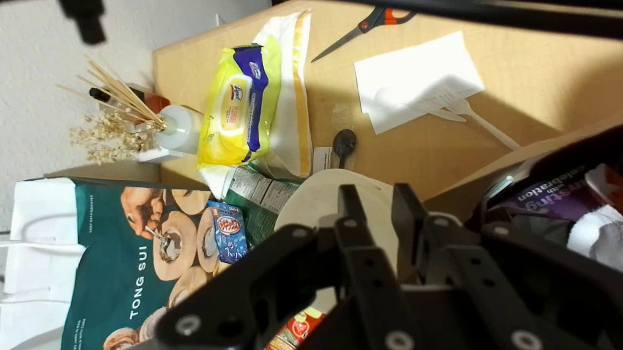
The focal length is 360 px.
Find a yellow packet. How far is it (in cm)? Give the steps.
Position in the image: (243, 96)
Opposite edges: (229, 165), (254, 44)
Apparent size = √((254 − 229)² + (165 − 44)²) = 124 px
Physical size ≈ 20.7 cm
Distance = focal length × physical size / apparent size = 360 × 20.7 / 124 = 60.1 cm
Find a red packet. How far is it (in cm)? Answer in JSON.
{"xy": [303, 322], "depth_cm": 49.9}
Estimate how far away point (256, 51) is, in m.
0.589
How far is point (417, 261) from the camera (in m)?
0.139
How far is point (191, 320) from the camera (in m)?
0.083
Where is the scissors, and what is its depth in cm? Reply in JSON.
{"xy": [381, 17], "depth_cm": 56.2}
